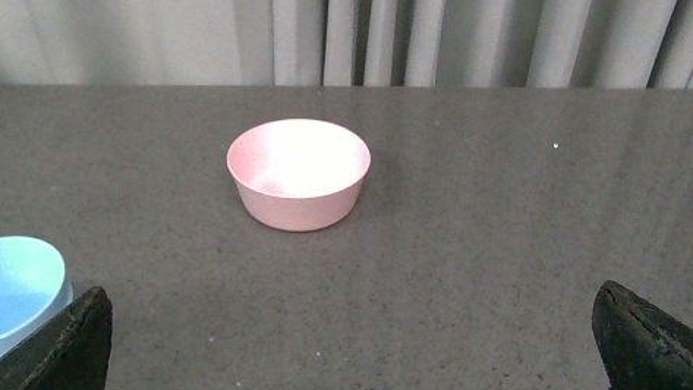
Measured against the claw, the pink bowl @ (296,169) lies left.
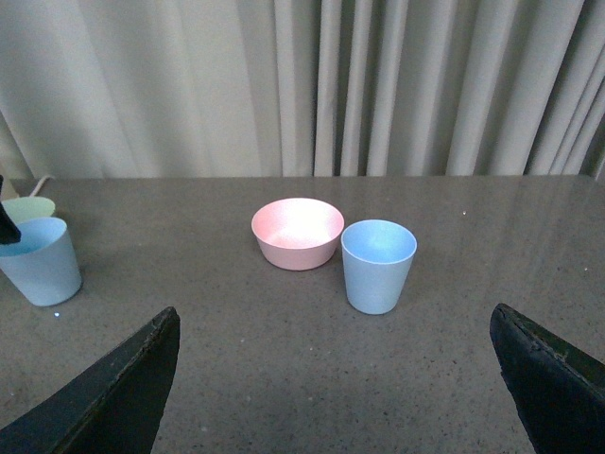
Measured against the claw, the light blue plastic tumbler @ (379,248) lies right.
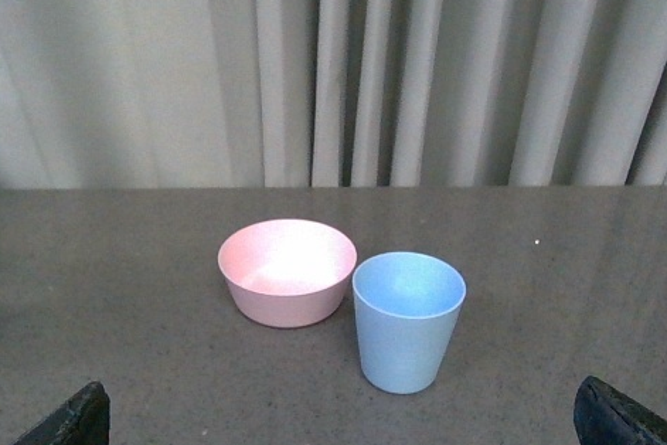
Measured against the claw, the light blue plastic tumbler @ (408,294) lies right.
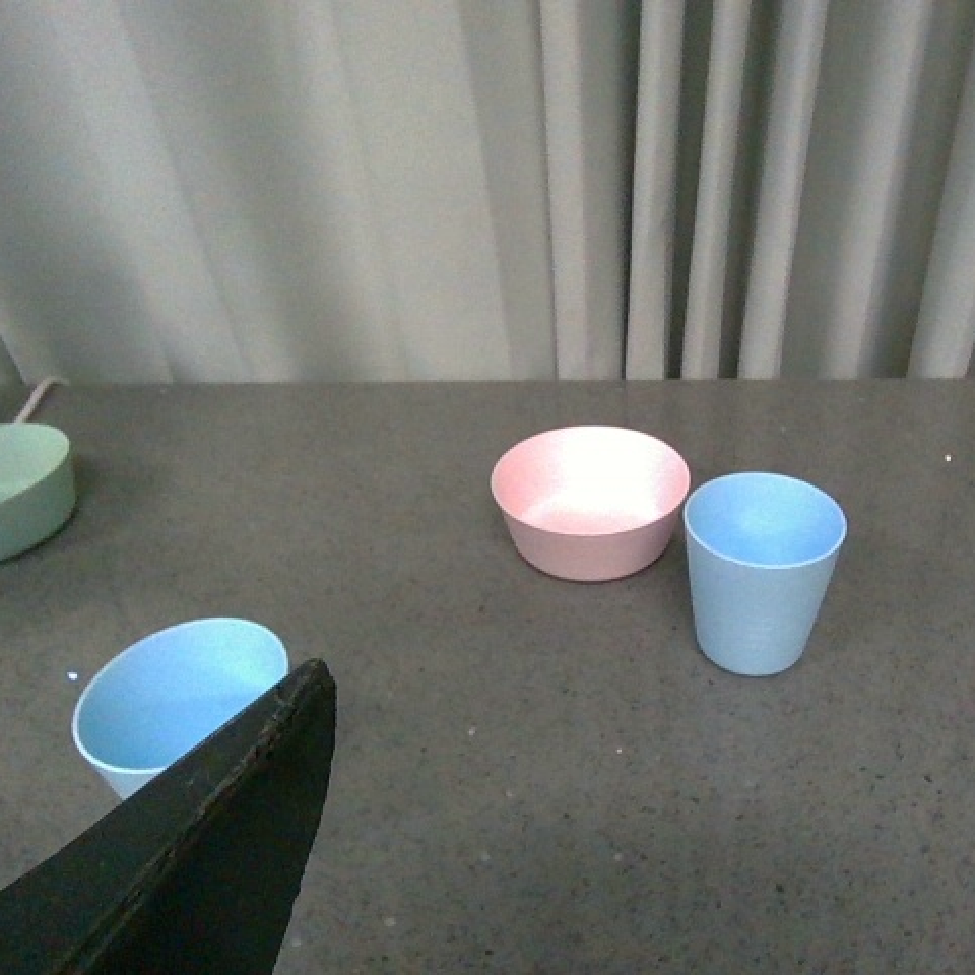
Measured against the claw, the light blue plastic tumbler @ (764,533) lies right.
